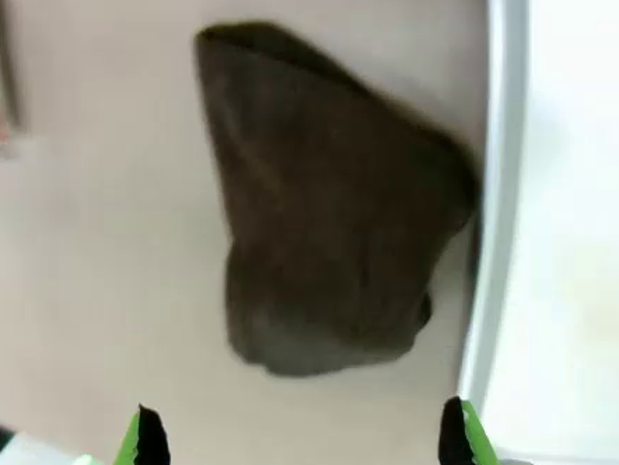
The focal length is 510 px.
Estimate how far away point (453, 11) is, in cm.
18.5
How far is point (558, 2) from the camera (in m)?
0.166
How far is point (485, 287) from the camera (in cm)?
20.6
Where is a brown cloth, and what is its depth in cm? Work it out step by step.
Pixel: (346, 196)
Endpoints: (329, 60), (364, 364)
Apparent span = sqrt((364 - 329)^2 + (364 - 60)^2) = 306 px
Actual span: about 13.9 cm
Distance from the camera = focal length * actual span / apparent span = 510 * 13.9 / 306 = 23.2 cm
